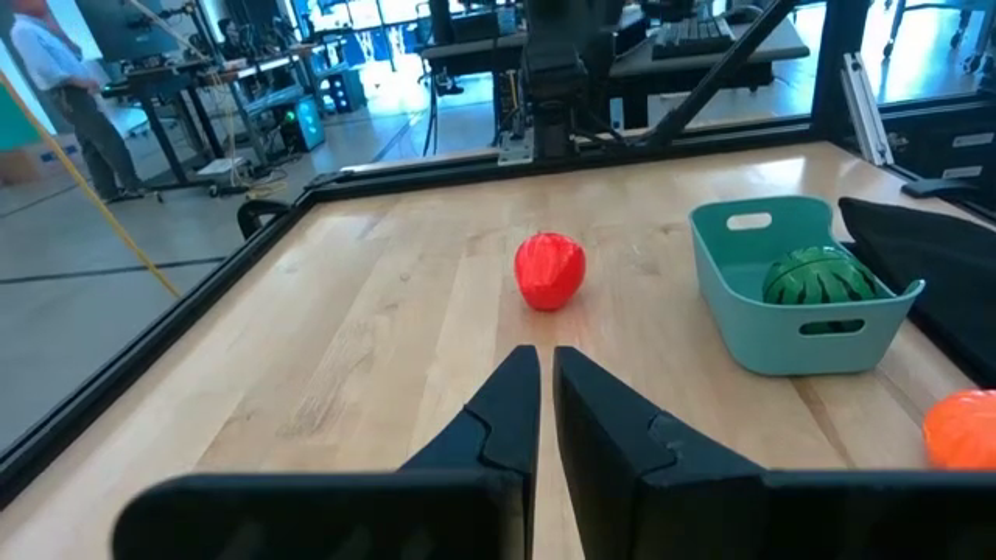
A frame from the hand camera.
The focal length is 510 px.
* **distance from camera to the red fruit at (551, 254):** 40.5 centimetres.
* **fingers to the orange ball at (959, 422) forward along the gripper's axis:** 9.9 centimetres.
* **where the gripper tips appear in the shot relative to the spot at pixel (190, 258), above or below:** Below.
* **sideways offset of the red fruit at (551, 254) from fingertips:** Right: 2.9 centimetres.
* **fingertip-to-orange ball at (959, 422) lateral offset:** Right: 20.1 centimetres.
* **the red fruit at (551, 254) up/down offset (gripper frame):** Down: 6.0 centimetres.
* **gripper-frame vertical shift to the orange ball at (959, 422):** Down: 8.3 centimetres.
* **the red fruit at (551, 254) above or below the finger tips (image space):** Above.
